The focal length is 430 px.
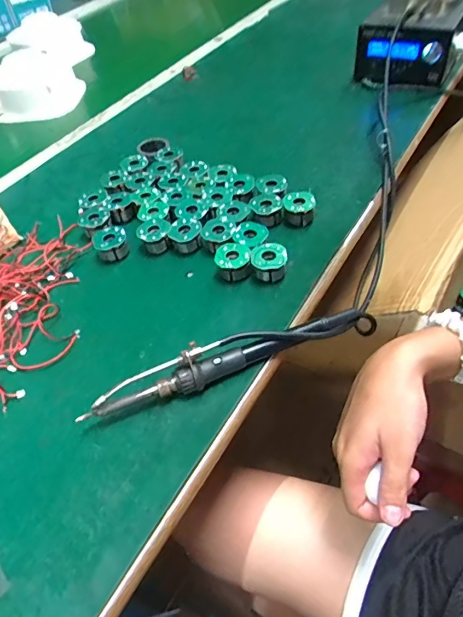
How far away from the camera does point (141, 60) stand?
152.8 centimetres

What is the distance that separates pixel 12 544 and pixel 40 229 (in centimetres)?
32.9

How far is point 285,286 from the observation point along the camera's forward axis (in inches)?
14.72

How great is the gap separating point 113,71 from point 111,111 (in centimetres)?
103.5

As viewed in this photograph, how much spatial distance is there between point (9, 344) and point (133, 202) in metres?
0.188

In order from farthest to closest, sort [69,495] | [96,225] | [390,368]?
[96,225], [390,368], [69,495]

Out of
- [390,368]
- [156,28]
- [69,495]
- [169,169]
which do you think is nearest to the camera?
[69,495]

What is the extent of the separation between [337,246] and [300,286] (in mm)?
62

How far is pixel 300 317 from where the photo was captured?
0.353 m

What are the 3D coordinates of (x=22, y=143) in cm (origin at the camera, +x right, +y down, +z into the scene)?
(-34.8, -27.6, 72.3)

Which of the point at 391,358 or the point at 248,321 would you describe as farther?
the point at 248,321

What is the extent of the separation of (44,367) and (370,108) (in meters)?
0.475

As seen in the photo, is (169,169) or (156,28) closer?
(169,169)

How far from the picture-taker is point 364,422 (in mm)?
299

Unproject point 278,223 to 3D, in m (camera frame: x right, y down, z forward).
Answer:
(0.047, -0.084, 0.431)

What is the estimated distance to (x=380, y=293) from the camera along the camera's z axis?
1.496 feet

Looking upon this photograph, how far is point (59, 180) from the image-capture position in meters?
0.526

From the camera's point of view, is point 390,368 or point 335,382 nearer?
point 390,368

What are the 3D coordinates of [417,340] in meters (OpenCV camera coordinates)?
(0.134, 0.023, 0.314)

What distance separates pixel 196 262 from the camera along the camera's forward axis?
409mm

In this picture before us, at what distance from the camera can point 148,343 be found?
351 mm

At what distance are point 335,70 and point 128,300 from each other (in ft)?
1.580

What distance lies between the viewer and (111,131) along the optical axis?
0.625 metres
